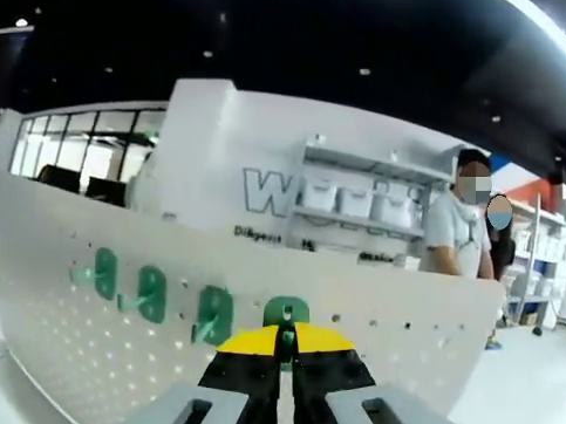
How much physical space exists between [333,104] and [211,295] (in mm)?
2889

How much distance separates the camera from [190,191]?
8.315 ft

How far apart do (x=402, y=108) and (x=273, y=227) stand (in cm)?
199.1

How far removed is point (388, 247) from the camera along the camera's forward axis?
2508 mm

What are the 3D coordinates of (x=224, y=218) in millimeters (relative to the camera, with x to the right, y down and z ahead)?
(-654, 73, 2728)

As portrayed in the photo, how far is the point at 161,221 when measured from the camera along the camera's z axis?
0.528 feet

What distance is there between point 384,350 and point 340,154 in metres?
2.12

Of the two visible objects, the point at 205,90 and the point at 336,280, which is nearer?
the point at 336,280

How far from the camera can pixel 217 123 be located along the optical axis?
255.7cm

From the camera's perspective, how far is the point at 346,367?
6.8cm

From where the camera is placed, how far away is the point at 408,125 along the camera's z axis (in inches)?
100.68

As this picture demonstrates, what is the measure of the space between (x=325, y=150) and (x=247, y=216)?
112.4cm

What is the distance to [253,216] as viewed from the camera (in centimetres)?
270.1

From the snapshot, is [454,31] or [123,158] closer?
[454,31]

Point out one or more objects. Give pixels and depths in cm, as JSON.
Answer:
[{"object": "plate", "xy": [399, 347], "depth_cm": 14.2}]

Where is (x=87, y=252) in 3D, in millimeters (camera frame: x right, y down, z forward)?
(-172, 36, 167)

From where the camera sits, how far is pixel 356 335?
14.6 centimetres

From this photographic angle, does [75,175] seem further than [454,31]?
Yes
